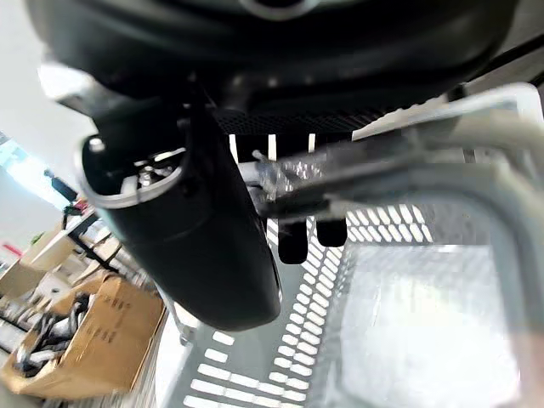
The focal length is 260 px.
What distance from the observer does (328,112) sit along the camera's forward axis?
0.07 m

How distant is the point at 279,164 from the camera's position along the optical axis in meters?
0.10

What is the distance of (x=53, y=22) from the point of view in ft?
0.14

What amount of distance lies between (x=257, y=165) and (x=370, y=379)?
286 millimetres

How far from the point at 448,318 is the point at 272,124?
29.1 centimetres

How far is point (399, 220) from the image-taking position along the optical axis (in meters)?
0.31

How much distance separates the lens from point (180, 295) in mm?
73

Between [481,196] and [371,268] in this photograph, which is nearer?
[481,196]

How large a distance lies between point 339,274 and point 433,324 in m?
0.12

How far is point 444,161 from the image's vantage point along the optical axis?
0.370ft

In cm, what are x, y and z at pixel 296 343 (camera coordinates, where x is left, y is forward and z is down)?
(-2.8, 29.3, 15.0)

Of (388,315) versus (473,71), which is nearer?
(473,71)

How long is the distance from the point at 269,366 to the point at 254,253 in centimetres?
24.4

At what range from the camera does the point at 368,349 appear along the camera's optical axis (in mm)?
291

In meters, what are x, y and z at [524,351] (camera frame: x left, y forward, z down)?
(-0.141, 0.140, 0.077)

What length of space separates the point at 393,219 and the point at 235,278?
28.7 cm

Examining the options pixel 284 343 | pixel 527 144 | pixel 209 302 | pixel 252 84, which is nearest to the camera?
pixel 252 84

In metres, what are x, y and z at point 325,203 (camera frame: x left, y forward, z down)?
(-0.020, 0.095, -0.003)

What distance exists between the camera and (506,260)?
0.13 m

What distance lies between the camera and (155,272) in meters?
0.07

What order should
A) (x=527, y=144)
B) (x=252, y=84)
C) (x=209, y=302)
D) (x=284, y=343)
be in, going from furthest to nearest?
(x=284, y=343) > (x=527, y=144) > (x=209, y=302) > (x=252, y=84)

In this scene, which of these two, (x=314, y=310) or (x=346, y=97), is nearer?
(x=346, y=97)

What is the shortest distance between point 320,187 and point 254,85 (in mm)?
49
